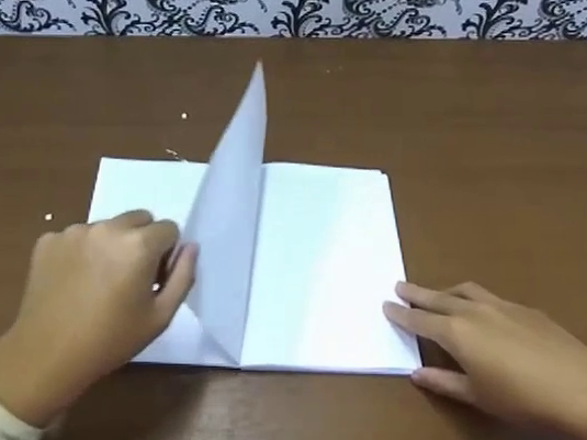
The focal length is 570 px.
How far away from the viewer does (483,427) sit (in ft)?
1.476

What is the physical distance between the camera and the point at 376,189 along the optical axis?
0.575 metres

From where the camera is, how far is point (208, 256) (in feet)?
1.375

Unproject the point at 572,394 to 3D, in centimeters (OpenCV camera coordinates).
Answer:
(16.2, 10.2, 36.1)

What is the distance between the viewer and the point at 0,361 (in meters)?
0.299

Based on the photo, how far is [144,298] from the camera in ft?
1.083

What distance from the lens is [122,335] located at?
322 millimetres

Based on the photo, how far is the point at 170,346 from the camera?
44.7 centimetres

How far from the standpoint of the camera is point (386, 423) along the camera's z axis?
17.53 inches

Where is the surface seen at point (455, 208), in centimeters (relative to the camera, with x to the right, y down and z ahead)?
(17.6, -1.4, 65.5)

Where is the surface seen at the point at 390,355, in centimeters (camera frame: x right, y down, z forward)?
(7.6, 10.8, 47.5)

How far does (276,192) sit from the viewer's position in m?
0.551
